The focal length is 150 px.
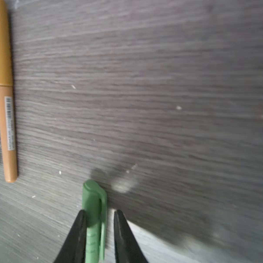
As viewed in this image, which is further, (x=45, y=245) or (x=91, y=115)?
(x=45, y=245)

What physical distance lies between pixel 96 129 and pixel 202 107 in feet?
0.198

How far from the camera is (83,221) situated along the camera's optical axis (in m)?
0.077

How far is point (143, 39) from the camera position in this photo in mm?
82

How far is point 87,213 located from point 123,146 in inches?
1.82

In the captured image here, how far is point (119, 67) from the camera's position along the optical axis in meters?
0.086

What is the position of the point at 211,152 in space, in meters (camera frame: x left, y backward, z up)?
(-0.038, -0.083, -0.010)

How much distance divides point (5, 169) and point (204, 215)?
0.497 feet

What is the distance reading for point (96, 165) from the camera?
0.099 m

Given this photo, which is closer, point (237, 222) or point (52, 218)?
point (237, 222)

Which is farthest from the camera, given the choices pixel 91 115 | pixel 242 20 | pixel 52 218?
pixel 52 218

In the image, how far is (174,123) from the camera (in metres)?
0.084

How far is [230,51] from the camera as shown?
7.6 cm

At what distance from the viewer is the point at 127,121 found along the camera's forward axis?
9.0 cm

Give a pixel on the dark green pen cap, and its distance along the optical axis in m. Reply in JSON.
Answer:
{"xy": [93, 200], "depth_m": 0.090}

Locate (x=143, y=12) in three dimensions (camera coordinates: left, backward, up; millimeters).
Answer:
(-5, -80, 58)

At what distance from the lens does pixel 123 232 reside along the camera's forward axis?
72mm

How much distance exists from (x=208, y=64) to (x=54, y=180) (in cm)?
12.3
